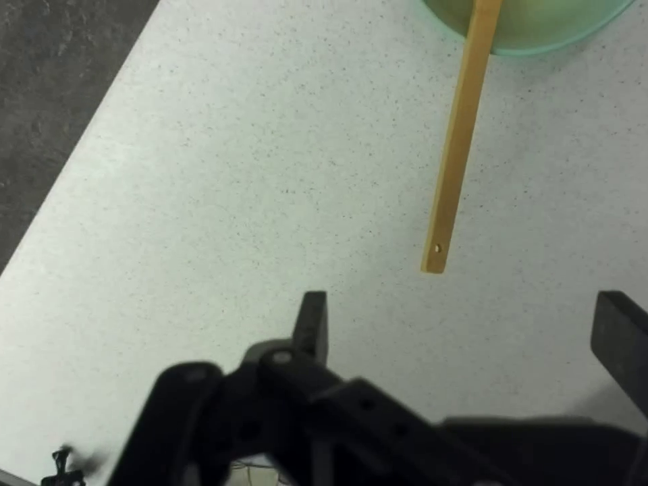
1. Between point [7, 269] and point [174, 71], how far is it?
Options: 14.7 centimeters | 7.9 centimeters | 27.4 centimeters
27.4 centimeters
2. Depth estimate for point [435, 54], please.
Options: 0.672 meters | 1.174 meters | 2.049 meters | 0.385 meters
0.385 meters
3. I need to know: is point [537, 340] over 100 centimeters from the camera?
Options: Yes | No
No
